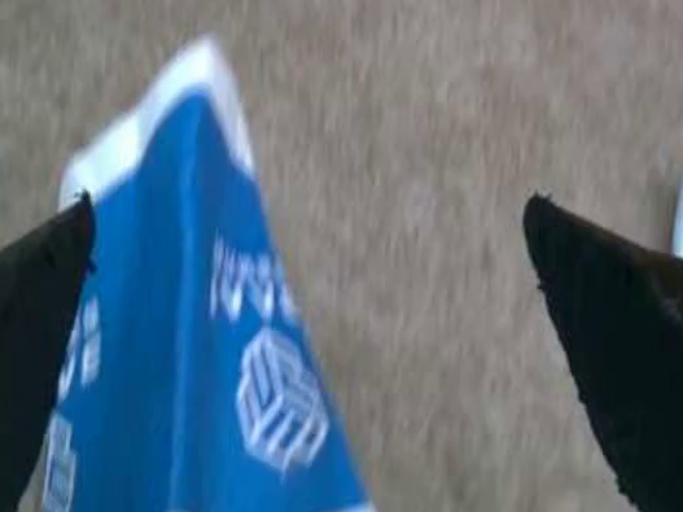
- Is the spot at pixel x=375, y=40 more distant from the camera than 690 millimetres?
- no
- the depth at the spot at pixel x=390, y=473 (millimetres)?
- Close to 213 millimetres.
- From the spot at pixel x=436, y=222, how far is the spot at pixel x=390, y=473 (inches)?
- Roughly 3.4 inches.
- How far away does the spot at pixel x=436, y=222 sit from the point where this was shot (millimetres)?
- I'd estimate 265 millimetres.
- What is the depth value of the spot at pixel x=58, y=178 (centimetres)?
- Close to 20.6 centimetres.
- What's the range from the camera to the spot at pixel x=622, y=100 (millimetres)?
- The depth is 349 millimetres.
